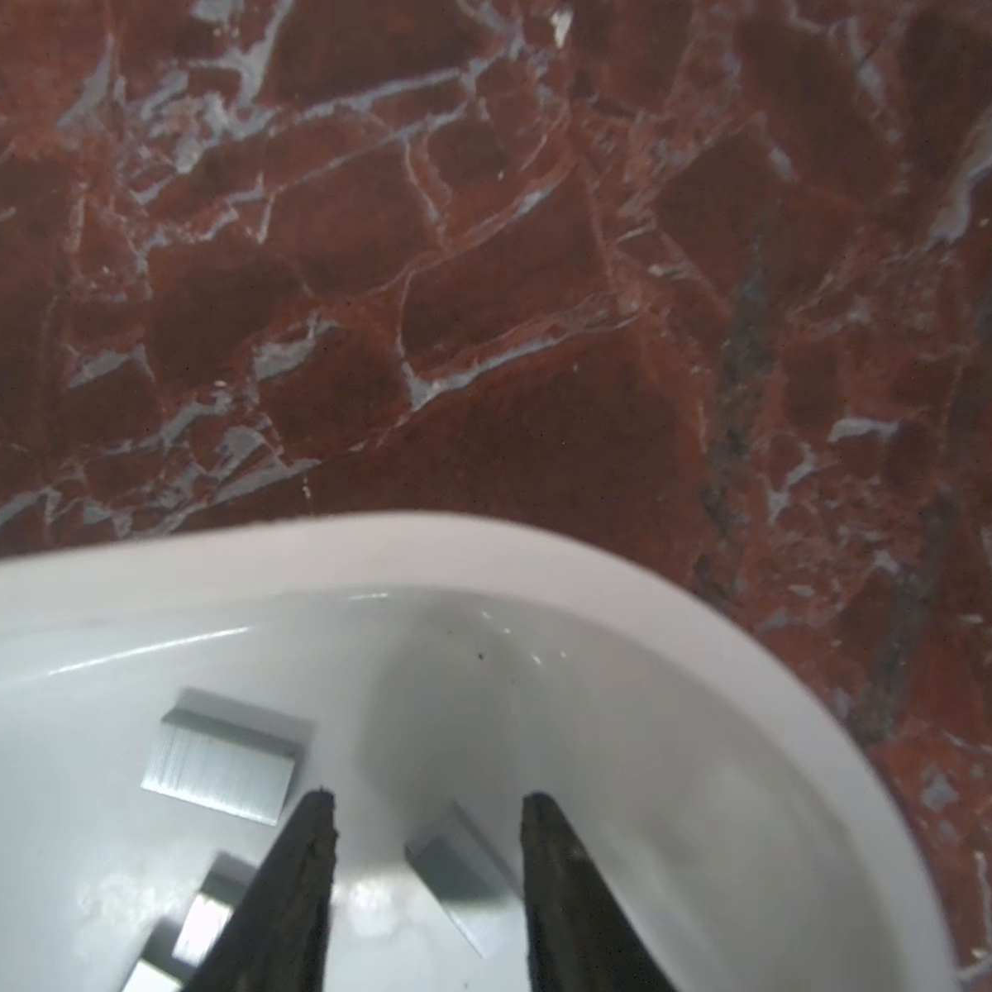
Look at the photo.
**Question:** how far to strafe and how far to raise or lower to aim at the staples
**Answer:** 0.9 cm to the right, then 2.1 cm down

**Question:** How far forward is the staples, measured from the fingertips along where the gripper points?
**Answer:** 0.6 cm

